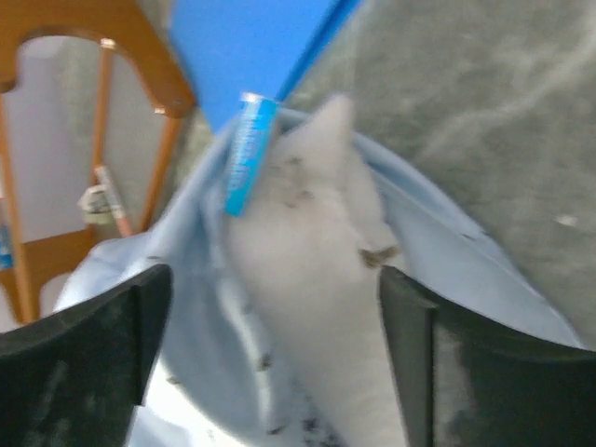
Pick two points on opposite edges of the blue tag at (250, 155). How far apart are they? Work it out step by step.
Real size ≈ 1.3 cm
Edge pixels: (232, 152), (262, 158)
Size in the image = √((262 − 232)² + (158 − 152)²) = 31 px
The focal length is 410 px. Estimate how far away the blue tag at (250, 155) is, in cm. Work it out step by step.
Distance = focal length × real size ÷ size in the image = 410 × 1.3 ÷ 31 = 17.2 cm
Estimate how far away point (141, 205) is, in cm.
55.7
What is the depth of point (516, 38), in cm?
16.9
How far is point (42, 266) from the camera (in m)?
0.689
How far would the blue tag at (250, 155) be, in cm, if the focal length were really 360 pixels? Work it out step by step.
Distance = focal length × real size ÷ size in the image = 360 × 1.3 ÷ 31 = 15.1 cm
